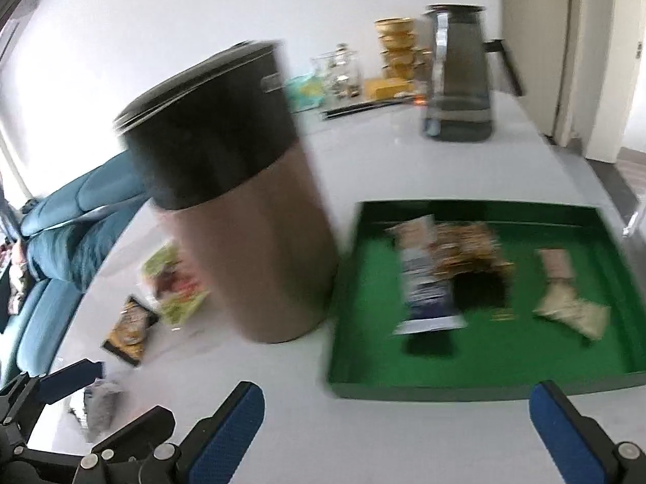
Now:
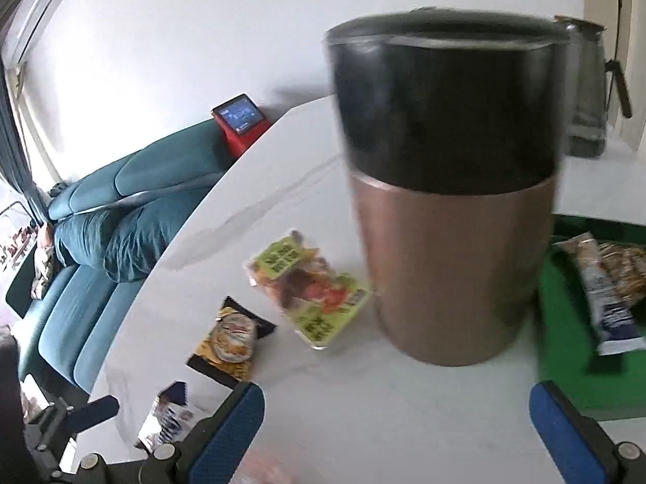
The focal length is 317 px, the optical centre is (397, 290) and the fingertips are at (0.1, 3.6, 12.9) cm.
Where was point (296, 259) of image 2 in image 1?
[167, 261]
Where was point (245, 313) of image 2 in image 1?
[140, 306]
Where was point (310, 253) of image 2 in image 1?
[178, 256]
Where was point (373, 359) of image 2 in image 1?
[217, 339]
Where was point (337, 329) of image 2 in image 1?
[187, 314]
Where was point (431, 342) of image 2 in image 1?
[242, 322]
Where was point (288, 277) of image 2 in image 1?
[161, 276]
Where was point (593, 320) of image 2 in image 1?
[402, 300]
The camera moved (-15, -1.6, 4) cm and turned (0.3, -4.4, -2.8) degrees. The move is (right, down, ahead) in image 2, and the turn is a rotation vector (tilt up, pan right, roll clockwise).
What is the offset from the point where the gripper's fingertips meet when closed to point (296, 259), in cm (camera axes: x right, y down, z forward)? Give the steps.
Same point in image 1: (167, 261)
Lens distortion: too large to triangulate
Estimated depth ~ 26.6 cm
Right of the camera ~ -8.8 cm
Down from the camera ~ -2.7 cm
From the fingertips = (right, down, depth) - fingertips = (-8.8, -2.7, 26.6) - (0.1, 3.6, 12.9) = (-8.9, -6.3, 13.7) cm
Would the fingertips close on that exact spot? no
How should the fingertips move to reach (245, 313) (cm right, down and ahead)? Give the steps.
Same point in image 1: (140, 306)
Lens distortion: too large to triangulate
Estimated depth ~ 28.3 cm
Right of the camera ~ -14.8 cm
Down from the camera ~ 2.3 cm
From the fingertips = (right, down, depth) - fingertips = (-14.8, 2.3, 28.3) - (0.1, 3.6, 12.9) = (-14.9, -1.3, 15.4) cm
Would the fingertips close on that exact spot? no
